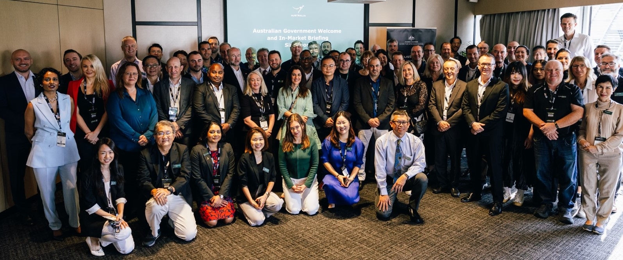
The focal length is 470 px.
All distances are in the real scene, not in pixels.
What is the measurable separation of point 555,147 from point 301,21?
4.94 m

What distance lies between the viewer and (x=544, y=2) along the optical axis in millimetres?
7801

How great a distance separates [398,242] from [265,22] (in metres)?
5.07

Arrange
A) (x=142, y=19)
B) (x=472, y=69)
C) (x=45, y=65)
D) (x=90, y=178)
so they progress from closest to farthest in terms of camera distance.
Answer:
(x=90, y=178) → (x=45, y=65) → (x=472, y=69) → (x=142, y=19)

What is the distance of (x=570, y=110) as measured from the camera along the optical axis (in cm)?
410

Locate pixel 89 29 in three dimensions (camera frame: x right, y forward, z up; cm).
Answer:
(-301, 634, 137)

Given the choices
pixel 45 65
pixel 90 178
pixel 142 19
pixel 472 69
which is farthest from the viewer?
pixel 142 19

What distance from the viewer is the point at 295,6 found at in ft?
26.2

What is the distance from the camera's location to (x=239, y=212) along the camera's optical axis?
4438 millimetres

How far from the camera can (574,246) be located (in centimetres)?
371

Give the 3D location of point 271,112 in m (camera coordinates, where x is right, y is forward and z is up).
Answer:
(-0.43, 5.06, 0.19)

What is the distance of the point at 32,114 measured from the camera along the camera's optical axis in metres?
3.77

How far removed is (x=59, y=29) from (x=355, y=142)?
362cm

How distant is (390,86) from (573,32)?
285cm

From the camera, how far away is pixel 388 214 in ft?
14.1

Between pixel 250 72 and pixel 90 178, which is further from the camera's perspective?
pixel 250 72

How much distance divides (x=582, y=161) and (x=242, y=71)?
3682 mm

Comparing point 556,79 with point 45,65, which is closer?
point 556,79

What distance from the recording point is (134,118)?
4.23m

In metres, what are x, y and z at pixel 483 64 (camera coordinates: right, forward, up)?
(1.67, 4.56, 0.64)

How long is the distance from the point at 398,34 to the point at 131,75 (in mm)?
5487

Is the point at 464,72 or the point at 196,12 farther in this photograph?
the point at 196,12

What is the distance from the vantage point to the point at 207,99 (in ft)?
15.5
